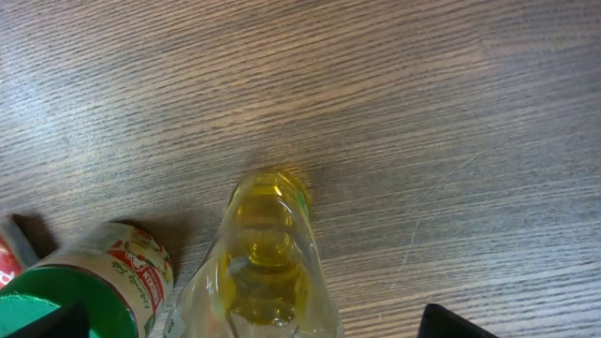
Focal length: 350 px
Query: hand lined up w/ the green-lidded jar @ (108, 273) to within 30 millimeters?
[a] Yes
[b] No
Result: [b]
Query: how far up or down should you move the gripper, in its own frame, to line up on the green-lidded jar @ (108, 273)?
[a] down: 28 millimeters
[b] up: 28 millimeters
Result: [a]
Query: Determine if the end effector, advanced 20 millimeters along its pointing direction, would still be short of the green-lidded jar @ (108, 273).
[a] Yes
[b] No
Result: [a]
